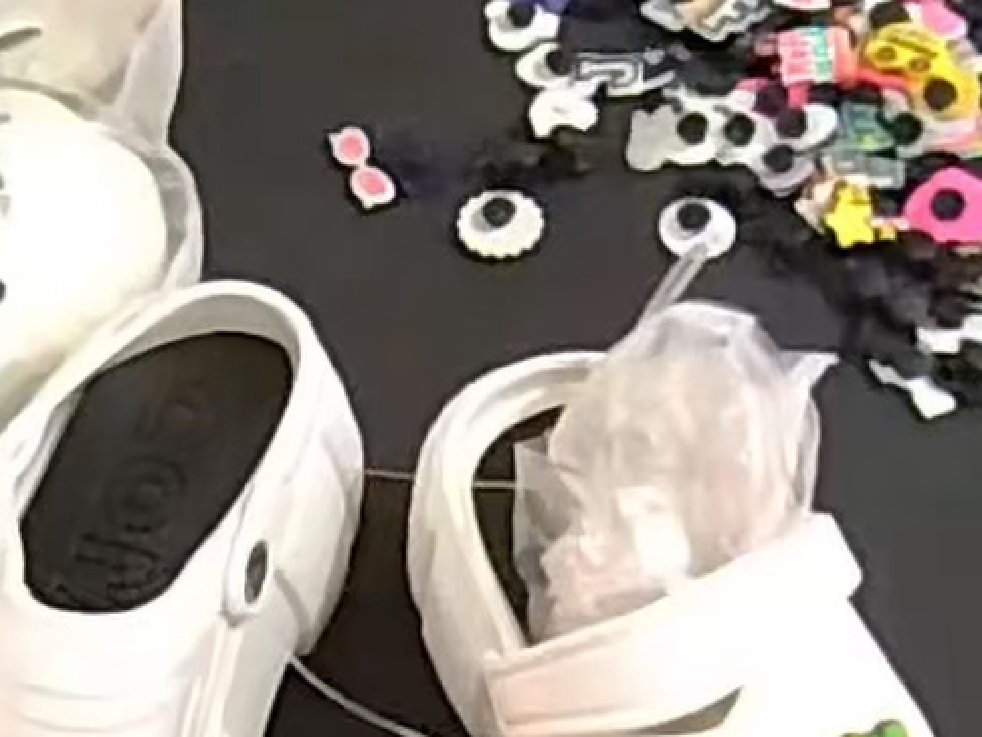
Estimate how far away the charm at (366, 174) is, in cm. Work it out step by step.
Opposite edges: (338, 129), (384, 210)
True span ≈ 3.4 cm
Span in the image = √((384 − 338)² + (210 − 129)²) = 93 px
Focal length ≈ 1570 px
Distance = focal length × true span ÷ span in the image = 1570 × 3.4 ÷ 93 = 57.4 cm
